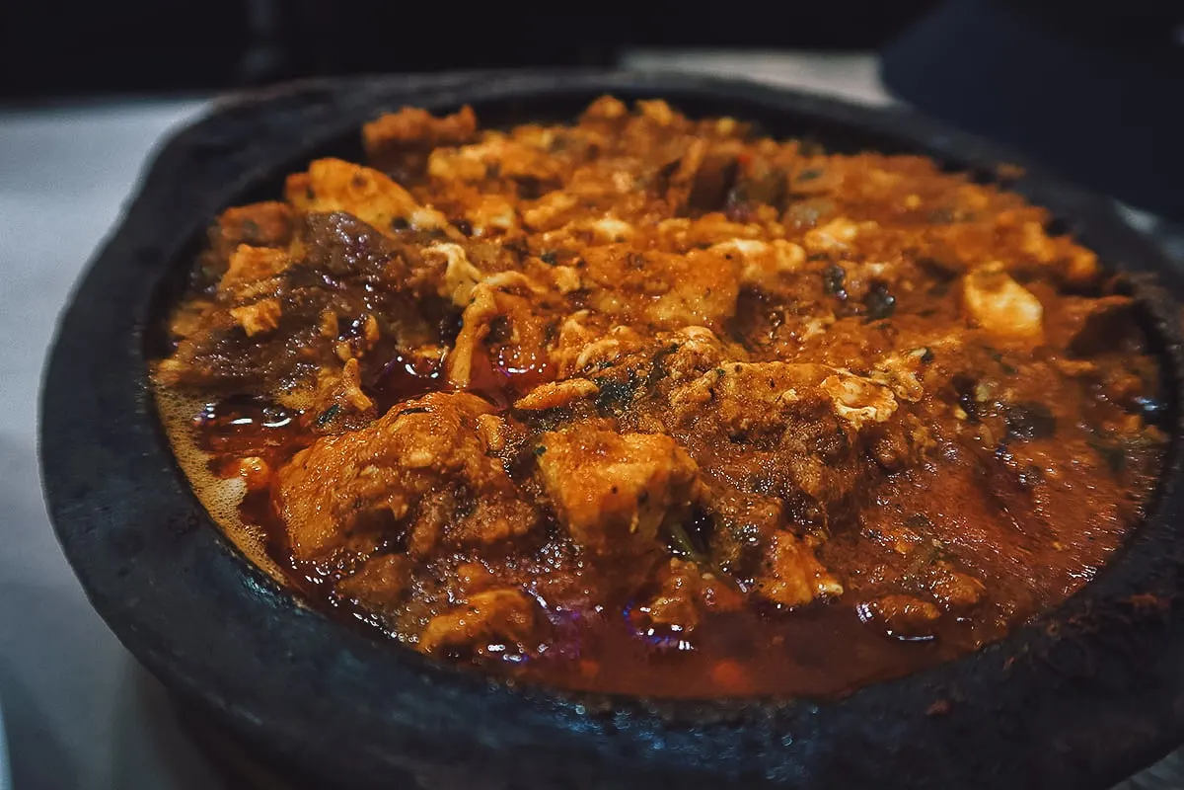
Operator: Quick one: depth of the chunk of meat near <402, 485> (metres)?
Robot: In this image, the depth of the chunk of meat near <402, 485> is roughly 0.196 meters.
